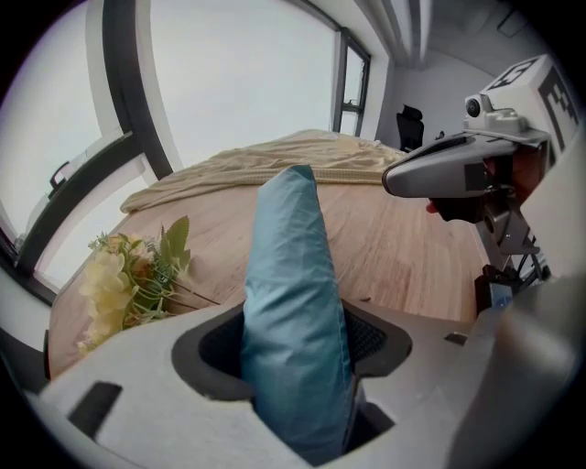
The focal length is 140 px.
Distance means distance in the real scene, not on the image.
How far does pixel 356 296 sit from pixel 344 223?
0.100 m

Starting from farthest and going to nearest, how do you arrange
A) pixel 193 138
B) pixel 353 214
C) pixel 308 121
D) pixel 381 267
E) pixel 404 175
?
1. pixel 308 121
2. pixel 193 138
3. pixel 353 214
4. pixel 381 267
5. pixel 404 175

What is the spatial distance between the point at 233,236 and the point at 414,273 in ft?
0.771

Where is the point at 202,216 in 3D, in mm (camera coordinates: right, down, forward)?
(-148, -27, 202)

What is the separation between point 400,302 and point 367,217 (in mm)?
127

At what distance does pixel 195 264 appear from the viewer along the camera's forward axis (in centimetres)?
14.5

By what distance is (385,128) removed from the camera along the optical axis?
5.412ft

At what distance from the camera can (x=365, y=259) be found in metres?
0.150

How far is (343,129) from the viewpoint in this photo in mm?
1564

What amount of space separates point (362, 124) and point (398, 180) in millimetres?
2610

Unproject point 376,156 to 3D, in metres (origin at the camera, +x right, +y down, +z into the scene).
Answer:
(0.261, -0.242, 0.361)

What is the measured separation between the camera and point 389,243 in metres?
0.164

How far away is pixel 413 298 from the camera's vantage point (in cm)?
11.5

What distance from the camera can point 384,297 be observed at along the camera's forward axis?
0.393 ft

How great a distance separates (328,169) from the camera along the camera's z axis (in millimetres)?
265

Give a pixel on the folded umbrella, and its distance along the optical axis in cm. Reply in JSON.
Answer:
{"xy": [287, 266], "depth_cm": 7.0}

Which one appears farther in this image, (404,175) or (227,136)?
(227,136)
